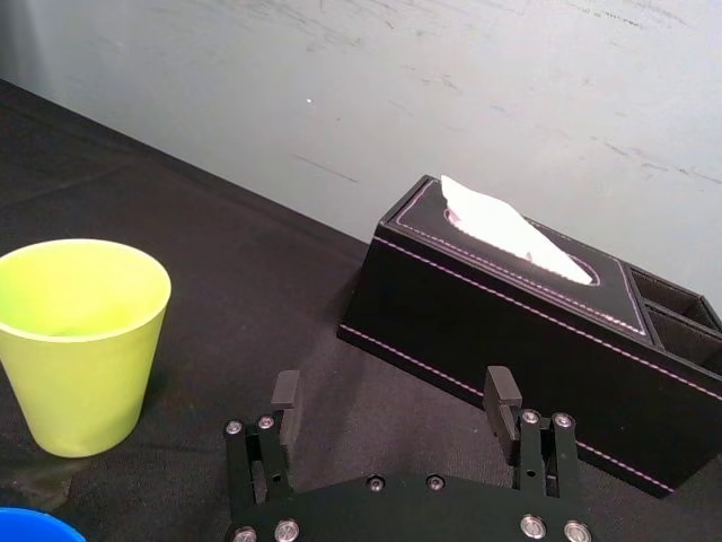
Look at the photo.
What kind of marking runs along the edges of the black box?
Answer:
Light pinkish stitching lines
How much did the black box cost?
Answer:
Can't tell from the photo
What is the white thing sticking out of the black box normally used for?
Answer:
It is a tissue, normally used for wiping hands, faces or noses.
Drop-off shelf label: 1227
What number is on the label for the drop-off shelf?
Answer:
The drop-off shelf label is 1227.
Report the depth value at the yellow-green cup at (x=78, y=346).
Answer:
15.3 cm
